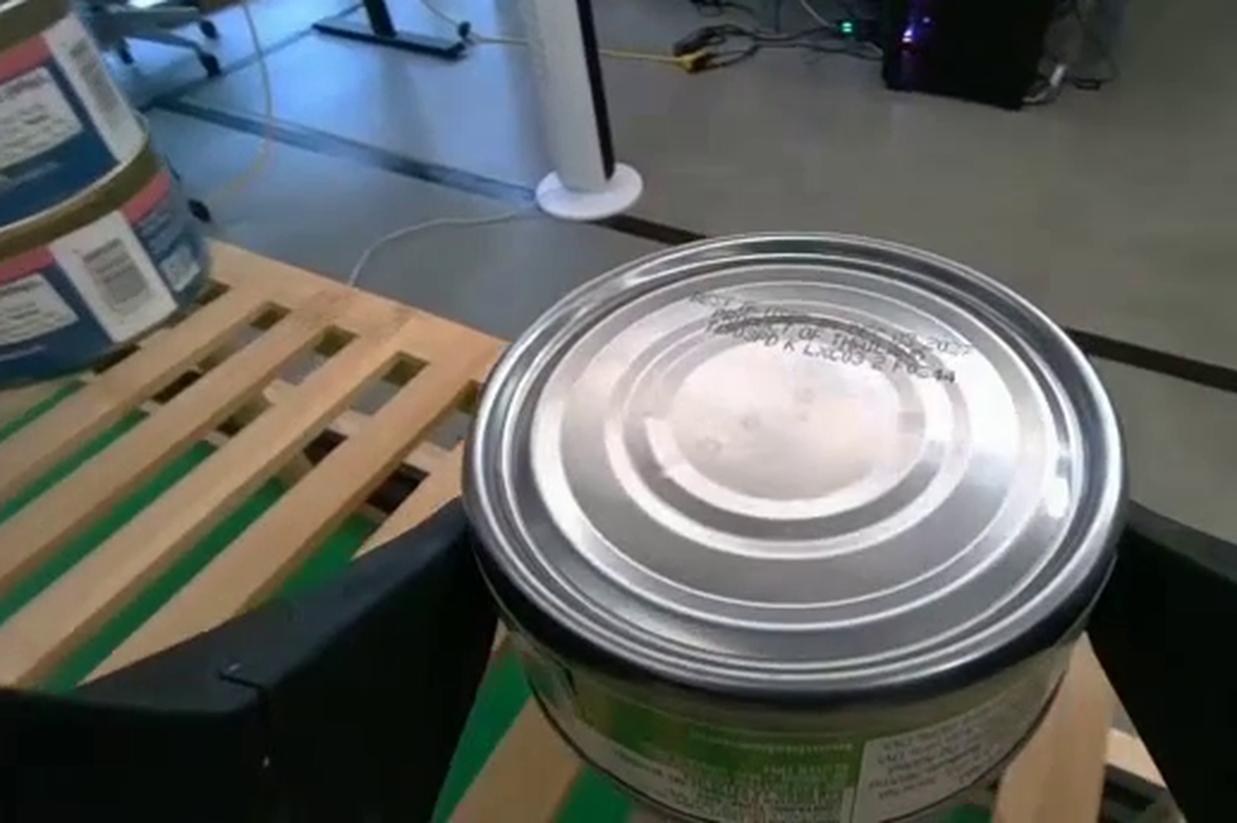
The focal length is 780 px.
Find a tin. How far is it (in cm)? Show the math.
Location: (61, 285)
Edge pixels: (27, 218), (97, 360)
Size in pixels = sqrt((97 - 27)^2 + (360 - 218)^2) = 158 px
True size: about 4.1 cm
Depth = focal length * true size / size in pixels = 780 * 4.1 / 158 = 20.2 cm
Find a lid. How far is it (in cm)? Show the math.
Location: (797, 479)
Edge pixels: (467, 464), (1120, 464)
Size in pixels = 1120 - 467 = 653 px
True size: about 7.5 cm
Depth = focal length * true size / size in pixels = 780 * 7.5 / 653 = 9.0 cm
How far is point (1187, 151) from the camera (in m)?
2.201
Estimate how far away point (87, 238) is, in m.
0.196
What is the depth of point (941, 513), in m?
0.084
